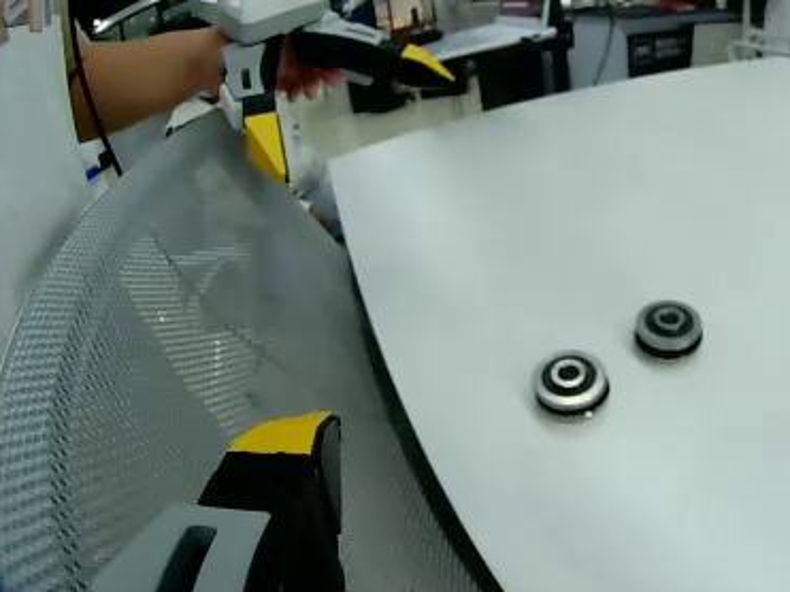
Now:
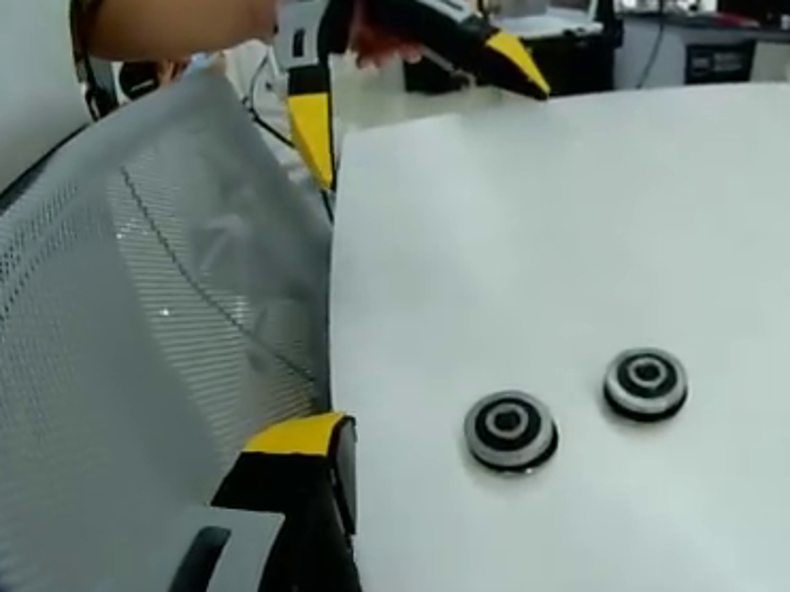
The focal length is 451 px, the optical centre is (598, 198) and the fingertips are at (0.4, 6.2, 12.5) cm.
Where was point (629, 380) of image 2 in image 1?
[656, 326]
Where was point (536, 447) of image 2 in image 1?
[594, 392]
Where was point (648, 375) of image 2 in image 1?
[670, 321]
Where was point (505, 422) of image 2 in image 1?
[567, 374]
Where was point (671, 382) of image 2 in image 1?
[689, 324]
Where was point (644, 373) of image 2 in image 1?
[667, 319]
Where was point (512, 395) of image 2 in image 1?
[567, 352]
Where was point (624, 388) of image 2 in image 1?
[653, 333]
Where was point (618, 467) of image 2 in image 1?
[660, 398]
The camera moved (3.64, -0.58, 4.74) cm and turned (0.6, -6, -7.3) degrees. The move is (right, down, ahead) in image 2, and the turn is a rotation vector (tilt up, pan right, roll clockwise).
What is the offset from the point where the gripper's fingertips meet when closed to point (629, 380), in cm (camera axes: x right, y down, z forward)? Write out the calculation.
Match in image 1: (656, 326)
Lens distortion: small
Without the rotation = (656, 326) rotated by (-0.6, 6, 7.3) degrees = (687, 343)
Shift in x = 687 - 629 = 58 px
Pixels from centre = 687 - 598 = 89 px
Depth = (focal length * move right - pixels from centre * move ahead) / shift = (451 * 3.64 - 89 * 4.74) / 58 = (1641.64 - 421.86) / 58 = 1219.78 / 58 = 21.0 cm
Right of the camera: about 1.5 cm
Down from the camera: about 9.0 cm
Offset = (right, down, depth) - fingertips = (1.5, 9.0, 21.0) - (0.4, 6.2, 12.5) = (1.1, 2.8, 8.5) cm
Between the fingers? no
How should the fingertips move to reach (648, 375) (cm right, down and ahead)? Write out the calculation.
Match in image 1: (670, 321)
Lens distortion: small
Without the rotation = (670, 321) rotated by (-0.6, 6, 7.3) degrees = (703, 340)
Shift in x = 703 - 648 = 55 px
Pixels from centre = 703 - 598 = 105 px
Depth = (focal length * move right - pixels from centre * move ahead) / shift = (451 * 3.64 - 105 * 4.74) / 55 = (1641.64 - 497.7) / 55 = 1143.94 / 55 = 20.8 cm
Right of the camera: about 2.5 cm
Down from the camera: about 8.7 cm
Offset = (right, down, depth) - fingertips = (2.5, 8.7, 20.8) - (0.4, 6.2, 12.5) = (2.1, 2.5, 8.3) cm
Between the fingers? no
